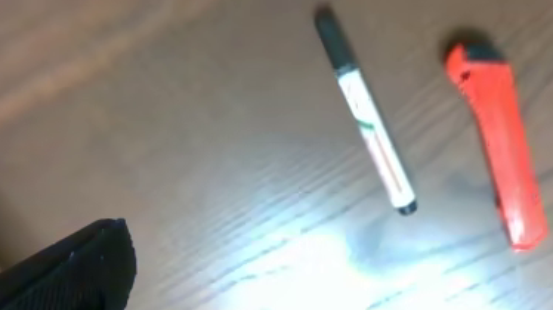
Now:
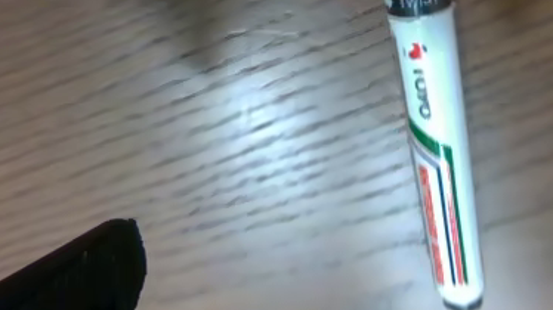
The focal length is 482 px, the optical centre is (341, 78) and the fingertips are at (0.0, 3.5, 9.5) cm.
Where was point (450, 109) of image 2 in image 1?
[368, 106]
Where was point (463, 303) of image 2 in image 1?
[405, 205]
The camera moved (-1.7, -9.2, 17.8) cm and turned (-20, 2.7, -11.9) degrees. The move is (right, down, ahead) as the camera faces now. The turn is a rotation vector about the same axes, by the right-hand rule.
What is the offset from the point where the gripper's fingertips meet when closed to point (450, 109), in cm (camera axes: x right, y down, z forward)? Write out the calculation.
Same point in image 1: (368, 106)
Lens distortion: small
Without the rotation = (368, 106) rotated by (20, -2.7, 11.9) degrees = (357, -62)
Shift in y = -62 - 109 = -171 px
Pixels from centre = -62 - 78 = -140 px
Depth = (focal length * move down - pixels from centre * move ahead) / shift = (482 * (-9.2) - (-140) * 17.8) / (-171) = (-4434.4 - (-2492)) / (-171) = -1942.4 / (-171) = 11.4 cm
Right of the camera = (x - centre x) * depth / focal length = (450 - 341) * 11.4 / 482 = 2.6 cm
Down from the camera = (y - centre y) * depth / focal length = (109 - 78) * 11.4 / 482 = 0.7 cm
From the fingertips = (right, down, depth) - fingertips = (2.6, 0.7, 11.4) - (0.0, 3.5, 9.5) = (2.6, -2.8, 1.9) cm
Between the fingers? no
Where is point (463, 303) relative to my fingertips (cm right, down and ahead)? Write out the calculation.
Same point in image 1: (405, 205)
Lens distortion: small
Without the rotation = (405, 205) rotated by (20, -2.7, 11.9) degrees = (371, 42)
Shift in y = 42 - 303 = -261 px
Pixels from centre = 42 - 78 = -36 px
Depth = (focal length * move down - pixels from centre * move ahead) / shift = (482 * (-9.2) - (-36) * 17.8) / (-261) = (-4434.4 - (-640.8)) / (-261) = -3793.6 / (-261) = 14.5 cm
Right of the camera = (x - centre x) * depth / focal length = (463 - 341) * 14.5 / 482 = 3.7 cm
Down from the camera = (y - centre y) * depth / focal length = (303 - 78) * 14.5 / 482 = 6.8 cm
From the fingertips = (right, down, depth) - fingertips = (3.7, 6.8, 14.5) - (0.0, 3.5, 9.5) = (3.7, 3.3, 5.0) cm
Between the fingers? no
